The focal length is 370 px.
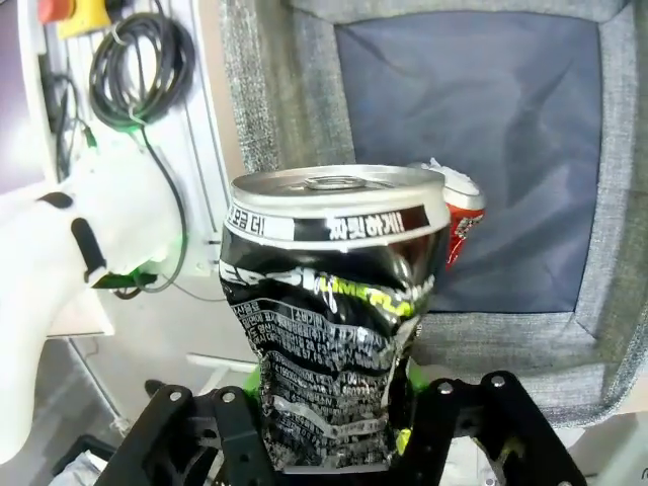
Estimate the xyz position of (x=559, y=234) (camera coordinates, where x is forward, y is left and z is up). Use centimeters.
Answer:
(20.7, -15.5, 1.0)

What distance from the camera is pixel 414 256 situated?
0.272ft

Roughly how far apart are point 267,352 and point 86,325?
2.127ft

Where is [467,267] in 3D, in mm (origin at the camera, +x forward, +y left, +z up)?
(240, -99, -13)

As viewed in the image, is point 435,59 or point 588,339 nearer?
point 435,59

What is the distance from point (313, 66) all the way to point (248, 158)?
0.082m

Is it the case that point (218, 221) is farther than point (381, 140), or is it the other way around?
point (218, 221)

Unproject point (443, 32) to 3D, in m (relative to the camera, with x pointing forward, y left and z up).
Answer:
(0.174, -0.067, 0.122)

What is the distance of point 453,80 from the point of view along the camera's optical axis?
0.611 feet

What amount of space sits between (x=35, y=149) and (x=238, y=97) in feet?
1.576

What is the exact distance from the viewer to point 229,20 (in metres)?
0.134

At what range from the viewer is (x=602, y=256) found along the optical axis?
7.88 inches

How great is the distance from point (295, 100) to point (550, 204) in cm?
17.3

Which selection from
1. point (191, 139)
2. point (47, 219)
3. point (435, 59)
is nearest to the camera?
point (435, 59)

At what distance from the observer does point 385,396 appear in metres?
0.095

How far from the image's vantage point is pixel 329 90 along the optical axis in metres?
0.206

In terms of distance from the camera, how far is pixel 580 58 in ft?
0.501

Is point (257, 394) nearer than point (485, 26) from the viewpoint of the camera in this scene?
Yes

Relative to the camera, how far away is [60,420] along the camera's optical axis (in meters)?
1.870

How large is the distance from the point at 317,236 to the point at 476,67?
0.166 meters

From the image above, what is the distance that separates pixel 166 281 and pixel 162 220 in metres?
0.134

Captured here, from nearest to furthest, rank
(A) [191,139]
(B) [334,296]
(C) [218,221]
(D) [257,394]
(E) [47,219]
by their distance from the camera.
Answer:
1. (B) [334,296]
2. (D) [257,394]
3. (E) [47,219]
4. (A) [191,139]
5. (C) [218,221]

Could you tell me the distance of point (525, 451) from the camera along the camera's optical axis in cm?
7.3
